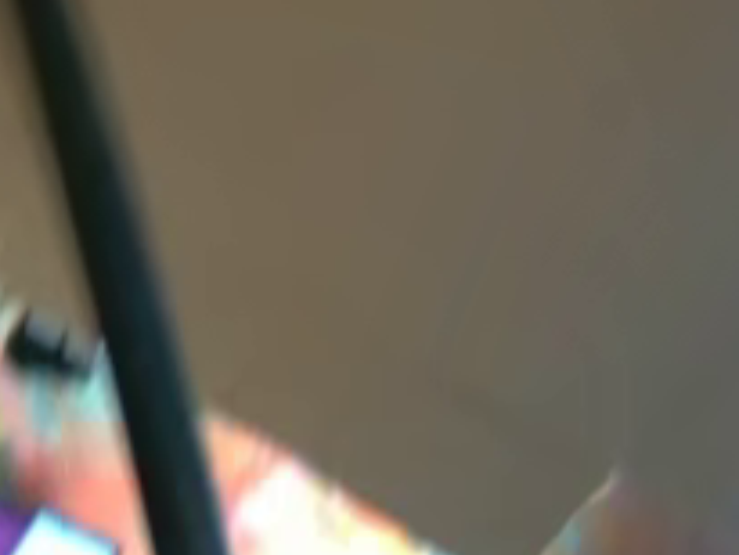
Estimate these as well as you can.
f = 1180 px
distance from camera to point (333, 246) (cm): 93.0
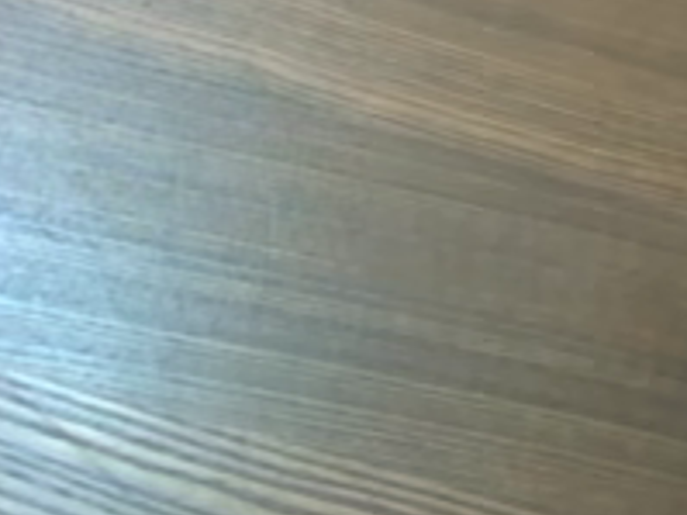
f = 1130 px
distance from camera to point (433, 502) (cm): 37.6
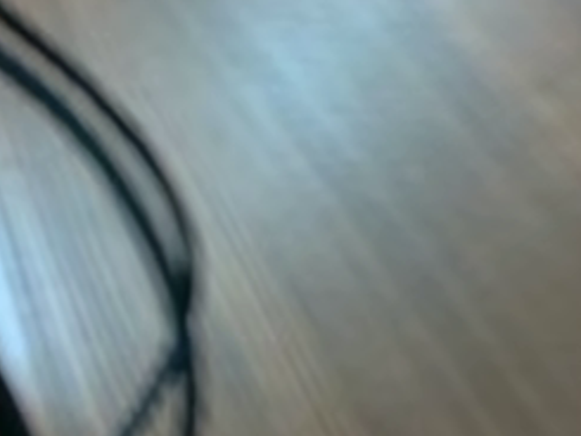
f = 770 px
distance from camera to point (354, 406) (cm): 31.3
